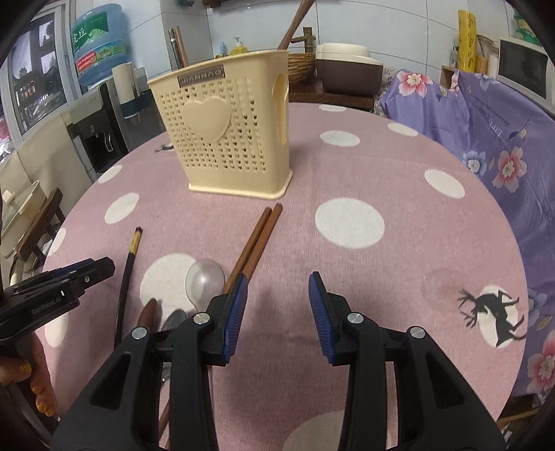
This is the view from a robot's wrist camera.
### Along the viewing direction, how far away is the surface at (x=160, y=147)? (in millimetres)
That's 410 mm.

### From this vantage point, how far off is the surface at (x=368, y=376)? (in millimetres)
About 47 mm.

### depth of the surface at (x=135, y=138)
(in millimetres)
Close to 736 mm.

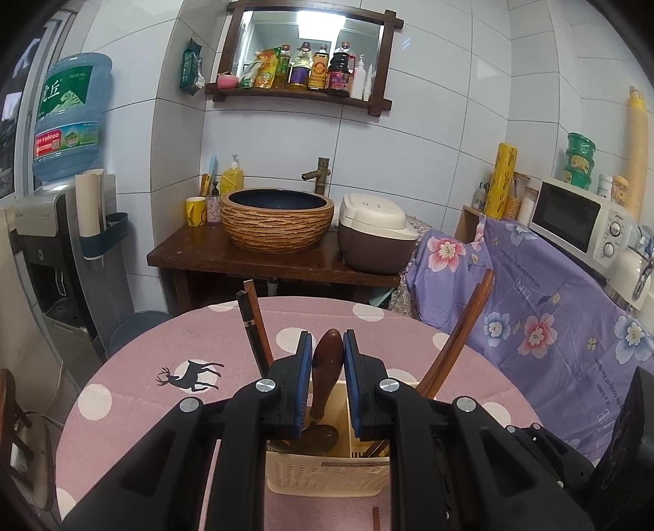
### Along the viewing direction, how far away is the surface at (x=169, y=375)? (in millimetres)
That's 307 mm.

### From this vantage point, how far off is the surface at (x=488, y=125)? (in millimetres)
About 952 mm.

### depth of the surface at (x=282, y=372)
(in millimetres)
Close to 86 mm.

